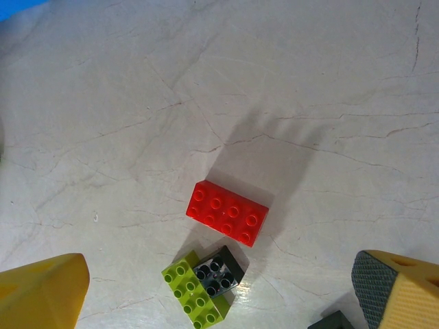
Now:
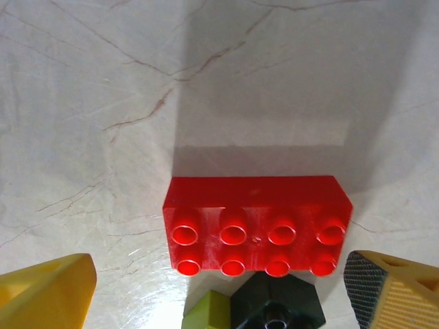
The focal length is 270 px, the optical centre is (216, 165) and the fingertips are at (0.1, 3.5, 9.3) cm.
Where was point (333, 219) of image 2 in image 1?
[254, 214]
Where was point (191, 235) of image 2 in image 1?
[201, 196]
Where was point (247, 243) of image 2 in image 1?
[219, 212]
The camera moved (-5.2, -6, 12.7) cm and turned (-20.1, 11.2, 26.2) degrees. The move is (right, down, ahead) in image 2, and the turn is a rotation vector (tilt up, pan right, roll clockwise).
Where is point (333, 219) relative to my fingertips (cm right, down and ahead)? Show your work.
In image 1: (254, 214)
Lens distortion: small
With the camera's turn undone = (254, 214) rotated by (20.1, -11.2, -26.2) degrees = (198, 111)
Shift in x = 198 − 333 = -135 px
Pixels from centre = 198 − 216 = -18 px
Depth = (focal length × move right − pixels from centre × move ahead) / shift = (270 × (-5.2) − (-18) × 12.7) / (-135) = (-1404 − (-228.6)) / (-135) = -1175.4 / (-135) = 8.7 cm
Right of the camera = (x − centre x) × depth / focal length = (333 − 216) × 8.7 / 270 = 3.8 cm
Down from the camera = (y − centre y) × depth / focal length = (219 − 165) × 8.7 / 270 = 1.7 cm
Offset = (right, down, depth) − fingertips = (3.8, 1.7, 8.7) − (0.1, 3.5, 9.3) = (3.7, -1.8, -0.6) cm
Is that point where the fingertips would close? maybe
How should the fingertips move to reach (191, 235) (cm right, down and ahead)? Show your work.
In image 1: (201, 196)
Lens distortion: small
With the camera's turn undone = (201, 196) rotated by (20.1, -11.2, -26.2) degrees = (141, 119)
Shift in y = 119 − 235 = -116 px
Pixels from centre = 119 − 165 = -46 px
Depth = (focal length × move down − pixels from centre × move ahead) / shift = (270 × (-6) − (-46) × 12.7) / (-116) = (-1620 − (-584.2)) / (-116) = -1035.8 / (-116) = 8.9 cm
Right of the camera = (x − centre x) × depth / focal length = (191 − 216) × 8.9 / 270 = -0.8 cm
Down from the camera = (y − centre y) × depth / focal length = (235 − 165) × 8.9 / 270 = 2.3 cm
Offset = (right, down, depth) − fingertips = (-0.8, 2.3, 8.9) − (0.1, 3.5, 9.3) = (-0.9, -1.2, -0.4) cm
Is that point where the fingertips would close? maybe
